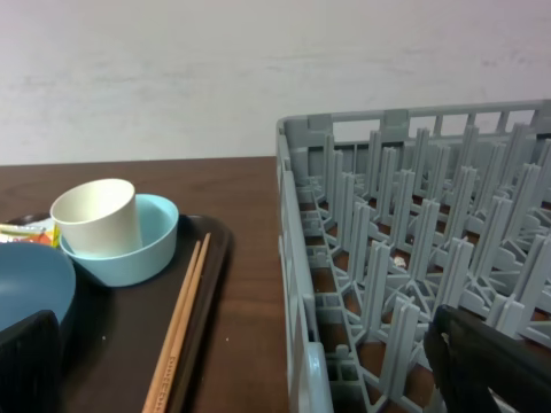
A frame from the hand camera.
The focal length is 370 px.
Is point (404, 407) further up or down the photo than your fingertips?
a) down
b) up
a) down
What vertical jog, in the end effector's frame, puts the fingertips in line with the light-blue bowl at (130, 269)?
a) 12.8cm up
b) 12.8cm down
b) 12.8cm down
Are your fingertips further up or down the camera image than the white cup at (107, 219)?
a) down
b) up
a) down
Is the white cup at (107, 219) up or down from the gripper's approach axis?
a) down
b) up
a) down
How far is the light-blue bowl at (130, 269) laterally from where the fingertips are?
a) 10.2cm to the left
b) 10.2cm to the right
a) 10.2cm to the left
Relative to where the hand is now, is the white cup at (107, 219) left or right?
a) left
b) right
a) left
